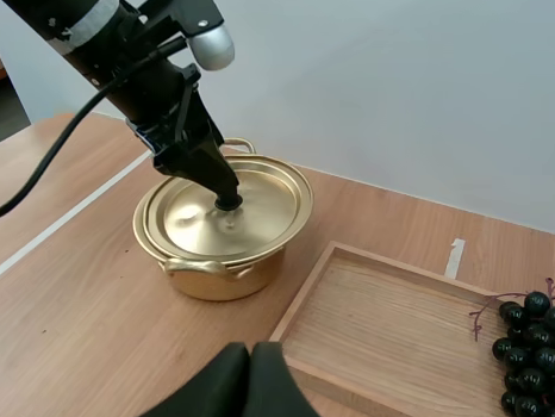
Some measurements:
(1) Is the distance from the camera to the lid at pixel <267, 201> greater than the distance to the surface at <69, 12>?
Solution: Yes.
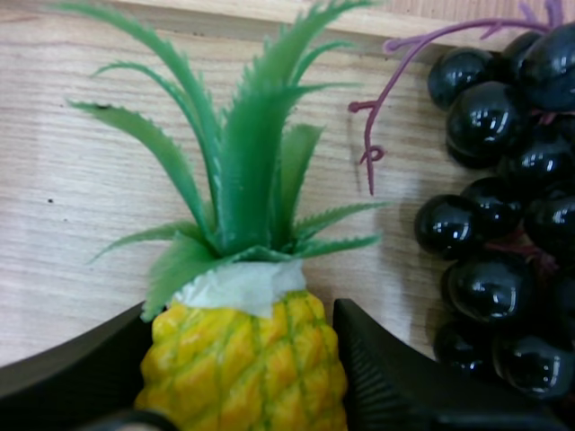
(2) Is the distance from the camera to the tray at pixel <73, 206> greater than the distance to the pineapple at pixel <243, 364>?
Solution: Yes.
